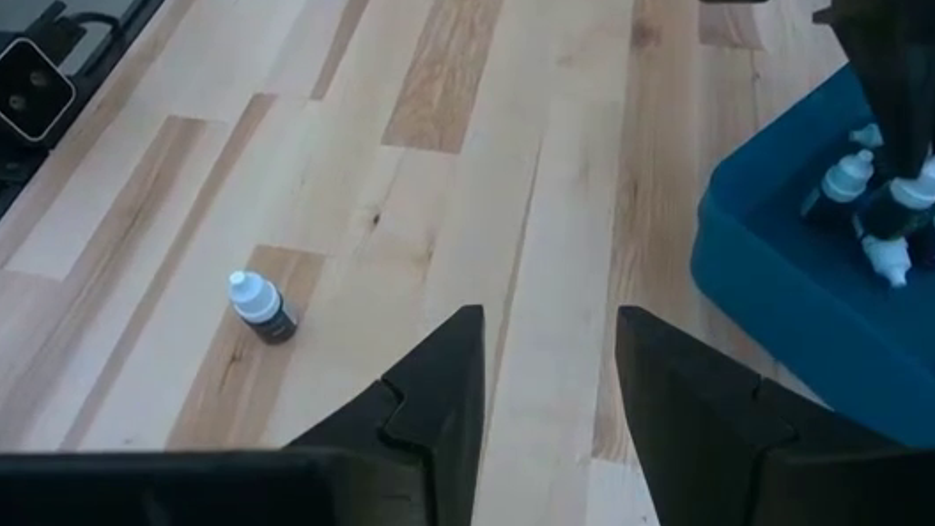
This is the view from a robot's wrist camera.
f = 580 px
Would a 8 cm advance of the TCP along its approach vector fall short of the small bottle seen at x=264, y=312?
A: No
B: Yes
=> B
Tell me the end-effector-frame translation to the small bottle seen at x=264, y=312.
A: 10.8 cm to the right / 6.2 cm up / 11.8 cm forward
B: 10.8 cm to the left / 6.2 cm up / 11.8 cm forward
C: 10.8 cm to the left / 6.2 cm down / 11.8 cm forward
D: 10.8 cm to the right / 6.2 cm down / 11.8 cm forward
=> C
